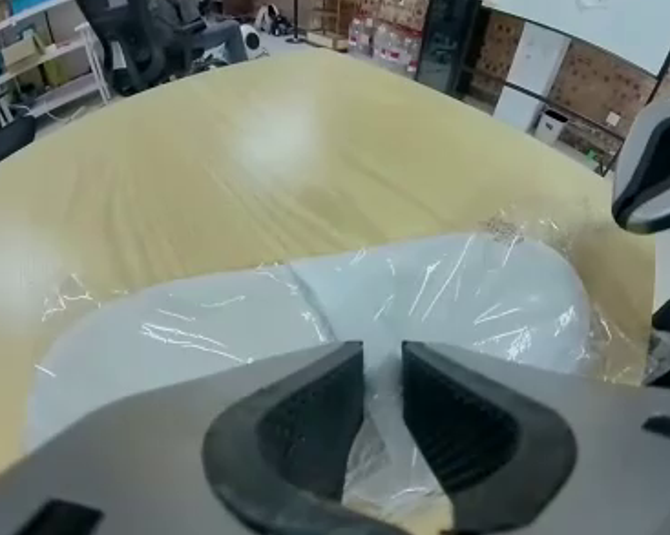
Q1. dist the shoe at pixel x=251, y=320 to pixel x=344, y=66 (centimeters)? Format: JSON
A1. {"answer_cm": 41.4}

Q2. Please identify which of the shoe at pixel x=251, y=320 and pixel x=344, y=66 is nearest the camera. Format: JSON
A2. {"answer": "shoe at pixel x=251, y=320"}

Q3. I'm wondering how far pixel x=282, y=172 is from pixel x=440, y=139. Answer in centimeters. Format: JSON
A3. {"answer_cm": 16.3}

Q4. the depth at pixel x=557, y=139 (centimeters)? Format: JSON
A4. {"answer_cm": 161.8}

Q5. Let me check the distance from pixel x=557, y=139 to pixel x=586, y=313. Answer in centimeters. Format: JSON
A5. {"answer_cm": 243.7}

Q6. distance camera pixel x=282, y=172
Answer in centimeters. Format: JSON
A6. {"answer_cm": 21.5}

Q7. what's the real distance pixel x=535, y=41 to pixel x=167, y=260
Answer in centimeters. Format: JSON
A7. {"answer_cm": 226.9}

Q8. Depth estimate for pixel x=586, y=313, please. Answer in centimeters. Format: JSON
A8. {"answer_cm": 12.9}

